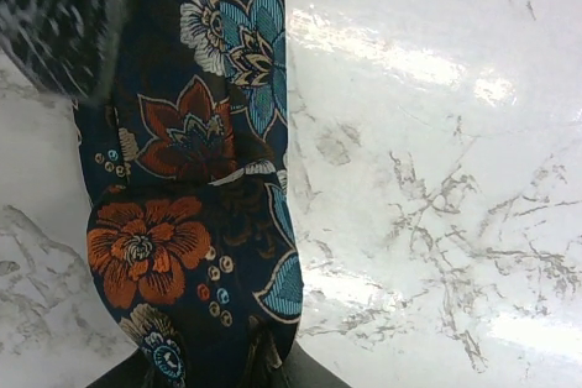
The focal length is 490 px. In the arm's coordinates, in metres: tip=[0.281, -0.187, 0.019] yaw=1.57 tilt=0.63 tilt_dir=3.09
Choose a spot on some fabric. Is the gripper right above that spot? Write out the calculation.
Fabric: at (193, 261)
Spot straight below the gripper: (221, 324)
Gap right in the picture ≈ -0.007 m
Gap up in the picture ≈ 0.030 m
Picture right, in the arm's axes = (cos(yaw), sin(yaw)) = (cos(1.57), sin(1.57)) = (0.001, 1.000)
Picture up, in the arm's axes = (-sin(yaw), cos(yaw)) = (-1.000, 0.001)
Move = gap right × picture right + gap up × picture up = -0.007 × (0.001, 1.000) + 0.030 × (-1.000, 0.001) = (-0.030, -0.007) m
New position = tip + move = (0.281, -0.187) + (-0.030, -0.007) = (0.251, -0.194) m
Distance to move = √((-0.030)² + (-0.007)²) = 0.031 m
Lined up (within 0.02 m)? 0.031 ≥ 0.02, so no
